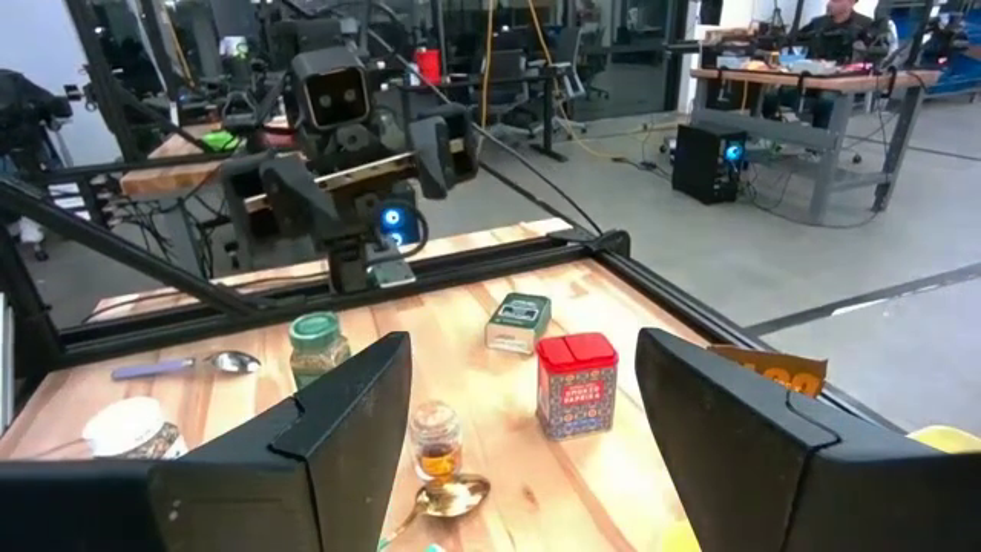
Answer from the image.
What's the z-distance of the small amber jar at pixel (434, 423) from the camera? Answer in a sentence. The distance from the camera to the small amber jar at pixel (434, 423) is 39.2 cm.
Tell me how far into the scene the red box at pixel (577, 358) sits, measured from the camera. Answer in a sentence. The red box at pixel (577, 358) sits 42.0 cm from the camera.
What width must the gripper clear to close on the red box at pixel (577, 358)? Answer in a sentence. To fit around the red box at pixel (577, 358), the fingers should spread 6.6 cm.
